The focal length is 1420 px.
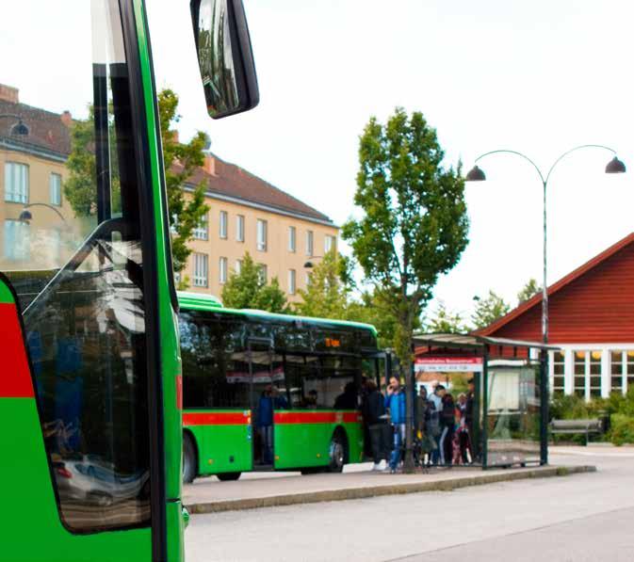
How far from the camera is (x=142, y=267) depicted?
4789 mm

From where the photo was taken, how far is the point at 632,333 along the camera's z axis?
51781 mm

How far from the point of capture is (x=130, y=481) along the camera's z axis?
182 inches

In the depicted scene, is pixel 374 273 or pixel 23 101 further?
pixel 374 273

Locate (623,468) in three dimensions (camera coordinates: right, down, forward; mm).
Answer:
(6796, 4161, 31484)

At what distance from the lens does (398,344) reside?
2989 cm

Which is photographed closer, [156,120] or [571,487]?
[156,120]

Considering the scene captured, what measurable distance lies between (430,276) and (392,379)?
2.50 metres

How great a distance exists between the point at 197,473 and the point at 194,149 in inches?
224

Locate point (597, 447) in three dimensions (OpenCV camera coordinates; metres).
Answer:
(8.89, 5.28, 44.91)

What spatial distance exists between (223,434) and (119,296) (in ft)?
64.2

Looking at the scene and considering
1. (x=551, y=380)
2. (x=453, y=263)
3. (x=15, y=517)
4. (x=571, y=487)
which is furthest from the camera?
(x=551, y=380)

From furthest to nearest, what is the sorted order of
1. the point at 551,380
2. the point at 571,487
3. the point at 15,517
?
the point at 551,380 → the point at 571,487 → the point at 15,517

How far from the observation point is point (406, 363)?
93.2 feet

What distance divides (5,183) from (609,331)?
1940 inches

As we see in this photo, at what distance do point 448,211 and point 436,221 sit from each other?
1.52 ft

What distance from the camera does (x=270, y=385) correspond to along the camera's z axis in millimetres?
25969

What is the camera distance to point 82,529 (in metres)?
4.39

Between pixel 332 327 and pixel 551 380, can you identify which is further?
pixel 551 380

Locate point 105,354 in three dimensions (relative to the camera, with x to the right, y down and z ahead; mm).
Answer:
(-686, 239, 4609)

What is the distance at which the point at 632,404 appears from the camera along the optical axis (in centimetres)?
4725

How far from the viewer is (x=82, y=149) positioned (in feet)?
15.5

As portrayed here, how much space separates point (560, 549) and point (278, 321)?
13689 millimetres
